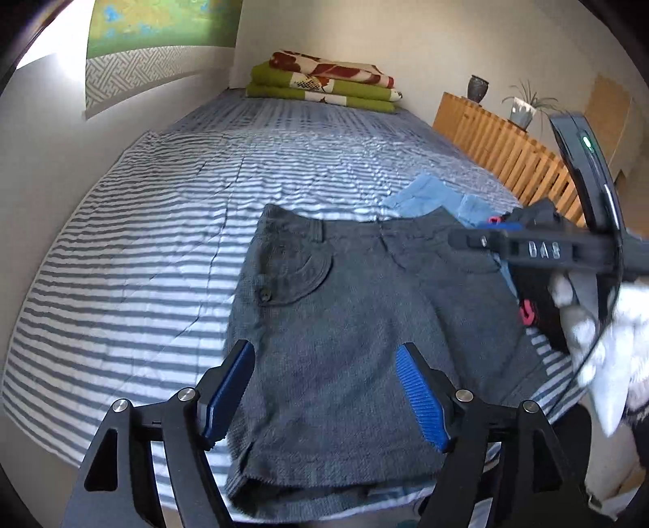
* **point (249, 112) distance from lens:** 88.9 cm
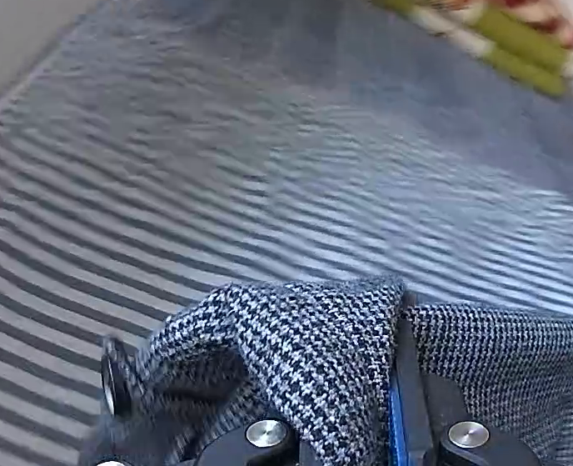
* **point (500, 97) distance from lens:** 125.0 cm
